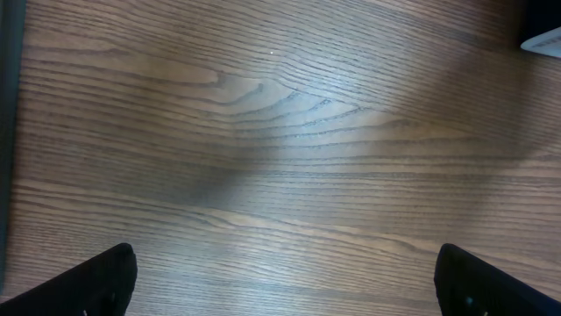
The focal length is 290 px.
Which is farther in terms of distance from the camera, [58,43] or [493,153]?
[493,153]

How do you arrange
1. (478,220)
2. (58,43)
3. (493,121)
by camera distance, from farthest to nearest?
(478,220), (493,121), (58,43)

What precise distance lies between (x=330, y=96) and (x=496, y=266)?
0.285 meters

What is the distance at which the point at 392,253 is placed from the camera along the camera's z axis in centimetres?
30.6

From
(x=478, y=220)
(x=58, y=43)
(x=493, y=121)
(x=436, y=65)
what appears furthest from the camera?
(x=478, y=220)

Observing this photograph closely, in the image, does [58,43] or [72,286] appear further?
[58,43]

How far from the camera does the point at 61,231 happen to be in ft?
0.824

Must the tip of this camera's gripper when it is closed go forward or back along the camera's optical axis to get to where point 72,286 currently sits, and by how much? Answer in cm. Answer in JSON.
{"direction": "back", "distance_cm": 2.7}

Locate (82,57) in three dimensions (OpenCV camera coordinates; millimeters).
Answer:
(-159, -81, 226)

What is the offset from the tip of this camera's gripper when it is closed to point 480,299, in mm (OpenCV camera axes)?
(50, 1, -26)

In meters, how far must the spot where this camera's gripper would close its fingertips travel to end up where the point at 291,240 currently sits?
0.196

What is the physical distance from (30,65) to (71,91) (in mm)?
33

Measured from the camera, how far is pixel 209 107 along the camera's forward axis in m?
0.248

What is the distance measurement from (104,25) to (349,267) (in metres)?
0.316

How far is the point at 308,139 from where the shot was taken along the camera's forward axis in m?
0.266

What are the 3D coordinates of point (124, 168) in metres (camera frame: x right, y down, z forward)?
(-0.137, 0.009, 0.248)

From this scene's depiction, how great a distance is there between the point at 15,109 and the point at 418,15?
0.351 m

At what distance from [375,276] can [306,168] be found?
148mm

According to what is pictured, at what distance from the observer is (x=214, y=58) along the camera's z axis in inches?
9.45

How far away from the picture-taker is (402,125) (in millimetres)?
277

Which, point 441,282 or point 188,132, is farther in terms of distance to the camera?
point 188,132

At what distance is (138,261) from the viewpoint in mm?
267

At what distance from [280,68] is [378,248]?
0.210 metres

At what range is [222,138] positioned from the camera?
0.255 meters

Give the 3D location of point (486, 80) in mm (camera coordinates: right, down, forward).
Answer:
(204, -78, 280)

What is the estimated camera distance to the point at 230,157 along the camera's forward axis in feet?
0.850

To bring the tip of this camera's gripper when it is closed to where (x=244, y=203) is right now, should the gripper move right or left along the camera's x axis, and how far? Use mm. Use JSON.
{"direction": "left", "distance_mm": 34}
